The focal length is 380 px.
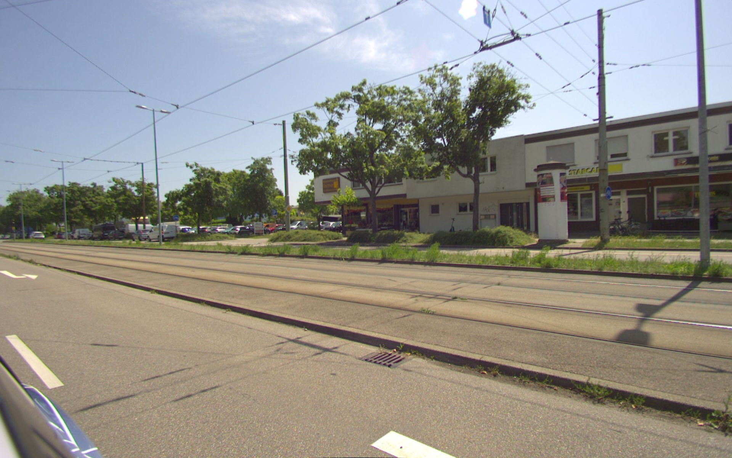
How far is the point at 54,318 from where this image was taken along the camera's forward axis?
6.86 metres

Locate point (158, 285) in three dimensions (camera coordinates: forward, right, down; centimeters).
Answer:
(1040, -552, 154)

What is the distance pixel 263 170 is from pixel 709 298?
45207mm

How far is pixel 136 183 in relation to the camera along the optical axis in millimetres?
57877

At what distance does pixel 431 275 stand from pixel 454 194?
21096mm

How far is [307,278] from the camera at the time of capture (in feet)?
34.7

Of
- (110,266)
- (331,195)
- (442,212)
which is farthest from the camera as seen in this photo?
(331,195)

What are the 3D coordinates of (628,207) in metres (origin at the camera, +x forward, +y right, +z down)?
(25.25, 17.84, -1.31)

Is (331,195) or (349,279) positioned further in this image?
(331,195)

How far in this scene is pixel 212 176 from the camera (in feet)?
149

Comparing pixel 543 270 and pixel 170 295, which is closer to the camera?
pixel 170 295

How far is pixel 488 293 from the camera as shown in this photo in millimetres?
7479

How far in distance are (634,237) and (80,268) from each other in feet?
82.5

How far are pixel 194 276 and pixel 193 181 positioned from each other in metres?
38.9

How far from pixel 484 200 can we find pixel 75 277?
26.8 m

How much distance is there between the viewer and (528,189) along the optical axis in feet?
89.8

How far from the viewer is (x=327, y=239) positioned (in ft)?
100

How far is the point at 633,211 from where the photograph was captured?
82.7 ft

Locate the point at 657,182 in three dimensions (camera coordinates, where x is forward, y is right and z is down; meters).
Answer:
(23.63, 18.47, -2.75)

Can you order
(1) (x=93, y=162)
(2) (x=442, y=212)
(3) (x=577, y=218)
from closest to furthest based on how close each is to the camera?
(1) (x=93, y=162) < (3) (x=577, y=218) < (2) (x=442, y=212)

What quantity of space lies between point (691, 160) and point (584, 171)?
17.0ft

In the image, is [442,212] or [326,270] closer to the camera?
[326,270]

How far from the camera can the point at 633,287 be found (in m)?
7.55
